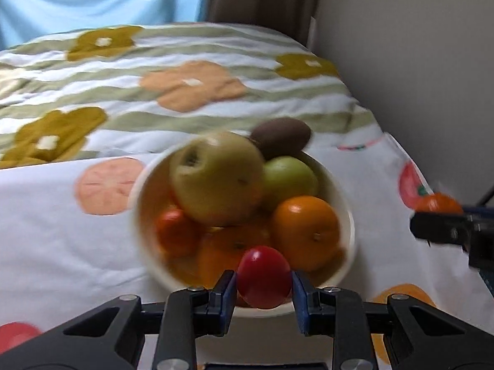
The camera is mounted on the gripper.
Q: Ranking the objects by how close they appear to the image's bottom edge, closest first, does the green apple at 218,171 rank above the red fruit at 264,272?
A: No
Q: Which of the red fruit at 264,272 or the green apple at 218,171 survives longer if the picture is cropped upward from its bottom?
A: The green apple
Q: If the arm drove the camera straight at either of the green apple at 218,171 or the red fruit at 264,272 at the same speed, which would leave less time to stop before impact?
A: The red fruit
